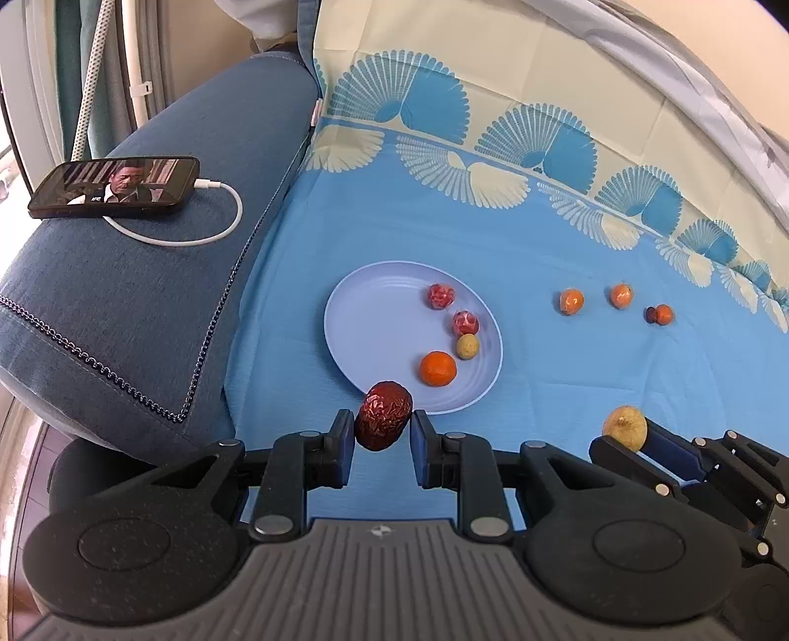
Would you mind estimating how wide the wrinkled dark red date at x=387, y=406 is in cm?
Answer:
1.9
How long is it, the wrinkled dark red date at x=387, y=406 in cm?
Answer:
3.0
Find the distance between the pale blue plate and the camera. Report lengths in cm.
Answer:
40.7
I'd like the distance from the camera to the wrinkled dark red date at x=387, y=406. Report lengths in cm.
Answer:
14.6
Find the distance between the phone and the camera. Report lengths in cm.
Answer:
23.2
